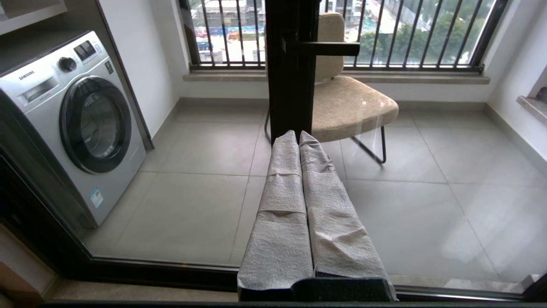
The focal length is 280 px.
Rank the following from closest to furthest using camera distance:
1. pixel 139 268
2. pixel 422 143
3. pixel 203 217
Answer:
pixel 139 268 → pixel 203 217 → pixel 422 143

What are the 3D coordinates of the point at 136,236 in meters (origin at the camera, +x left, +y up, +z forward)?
(0.701, -0.377, 1.410)

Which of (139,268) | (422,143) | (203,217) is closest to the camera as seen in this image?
(139,268)

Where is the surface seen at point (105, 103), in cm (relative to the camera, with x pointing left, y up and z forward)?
(85.0, 29.6, 138.9)

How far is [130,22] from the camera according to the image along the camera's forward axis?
161.1 centimetres

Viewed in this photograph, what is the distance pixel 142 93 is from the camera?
5.726 ft

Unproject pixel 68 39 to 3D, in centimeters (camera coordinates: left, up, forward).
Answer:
(91.2, 54.6, 121.3)

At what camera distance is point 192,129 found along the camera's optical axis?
2018 millimetres

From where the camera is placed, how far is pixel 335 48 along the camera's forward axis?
17.72 inches

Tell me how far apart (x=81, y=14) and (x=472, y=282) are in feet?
7.143

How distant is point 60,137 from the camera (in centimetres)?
113.6

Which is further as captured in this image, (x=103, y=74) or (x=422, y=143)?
(x=422, y=143)

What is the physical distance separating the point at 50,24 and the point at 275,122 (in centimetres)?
144.4

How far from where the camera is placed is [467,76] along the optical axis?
1971 mm

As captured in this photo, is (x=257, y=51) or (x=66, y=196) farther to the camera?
(x=257, y=51)

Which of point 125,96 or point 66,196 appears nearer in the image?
point 66,196

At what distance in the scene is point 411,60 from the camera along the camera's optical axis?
202.3 cm

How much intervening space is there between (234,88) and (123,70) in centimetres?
82.2

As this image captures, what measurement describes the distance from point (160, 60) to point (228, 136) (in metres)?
0.730

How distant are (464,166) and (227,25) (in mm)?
1815

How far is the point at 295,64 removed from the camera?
483mm

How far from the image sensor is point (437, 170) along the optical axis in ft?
5.409

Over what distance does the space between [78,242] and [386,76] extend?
81.35 inches
